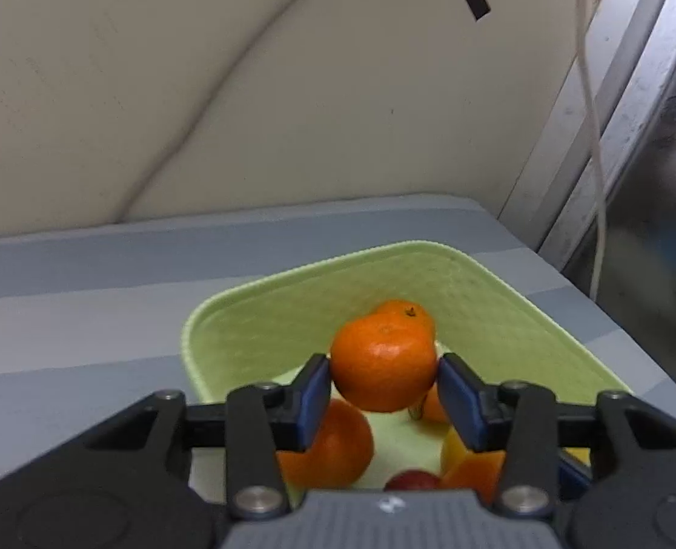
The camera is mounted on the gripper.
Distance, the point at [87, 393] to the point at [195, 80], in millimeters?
approximately 202 mm

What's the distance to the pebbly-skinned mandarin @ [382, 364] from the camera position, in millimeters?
approximately 137 mm

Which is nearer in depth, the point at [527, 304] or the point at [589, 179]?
the point at [527, 304]

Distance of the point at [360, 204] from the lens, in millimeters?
approximately 399 mm

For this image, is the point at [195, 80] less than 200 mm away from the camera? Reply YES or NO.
NO

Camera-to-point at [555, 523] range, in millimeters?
approximately 53 mm

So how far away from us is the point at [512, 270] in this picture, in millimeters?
approximately 362 mm

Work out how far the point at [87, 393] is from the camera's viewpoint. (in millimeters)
approximately 190 mm

